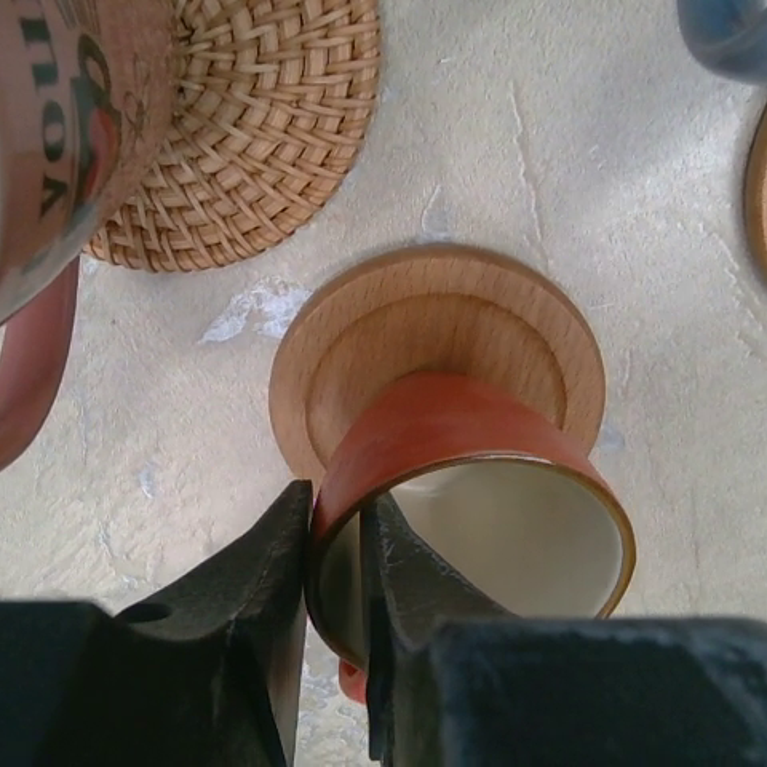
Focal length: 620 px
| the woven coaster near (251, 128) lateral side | left |
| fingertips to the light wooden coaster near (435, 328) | 47 mm |
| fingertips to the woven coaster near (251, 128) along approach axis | 52 mm |
